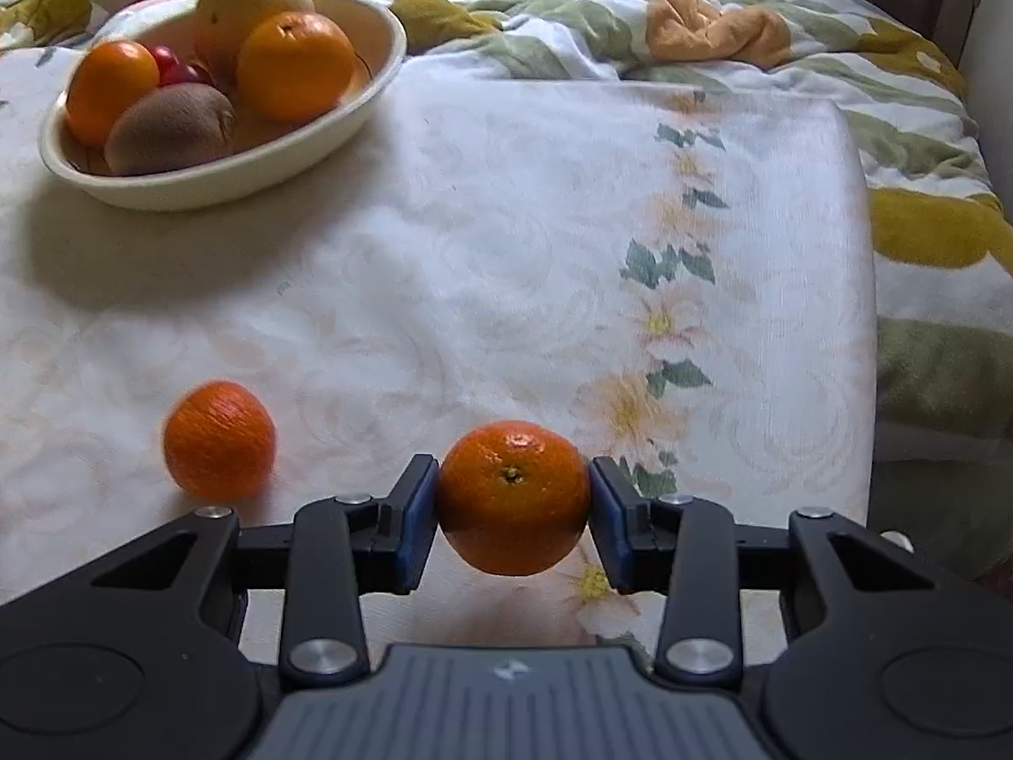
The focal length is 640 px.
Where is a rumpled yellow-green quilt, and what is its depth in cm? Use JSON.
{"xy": [672, 5], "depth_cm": 74.4}
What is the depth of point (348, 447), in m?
0.191
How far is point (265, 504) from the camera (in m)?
0.177
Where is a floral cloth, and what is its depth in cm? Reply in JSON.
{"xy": [500, 272], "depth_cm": 23.9}
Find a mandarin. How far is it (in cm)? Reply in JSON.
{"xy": [513, 495], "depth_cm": 12.0}
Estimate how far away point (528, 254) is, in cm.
24.5
